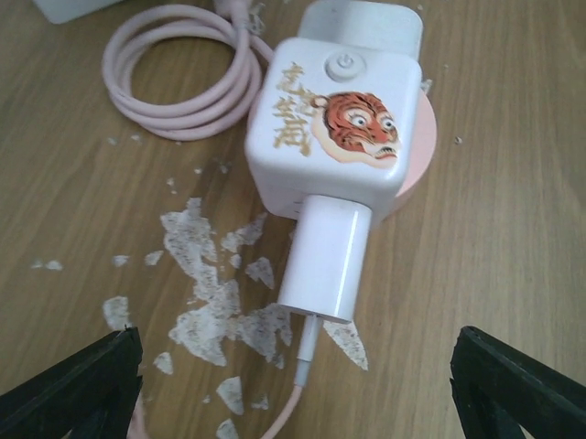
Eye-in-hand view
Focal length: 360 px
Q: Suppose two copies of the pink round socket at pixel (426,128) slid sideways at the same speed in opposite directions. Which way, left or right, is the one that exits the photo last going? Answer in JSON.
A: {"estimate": "left"}
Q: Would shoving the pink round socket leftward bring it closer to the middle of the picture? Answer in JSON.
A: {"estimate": "yes"}
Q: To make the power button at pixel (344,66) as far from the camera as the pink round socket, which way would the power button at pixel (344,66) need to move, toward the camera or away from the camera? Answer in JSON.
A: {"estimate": "away from the camera"}
